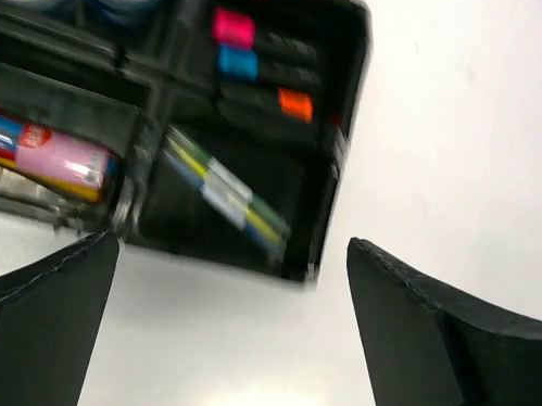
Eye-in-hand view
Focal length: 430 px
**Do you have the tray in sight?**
yes

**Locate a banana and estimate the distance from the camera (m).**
not in view

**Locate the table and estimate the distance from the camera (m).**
(507, 150), 0.533 m

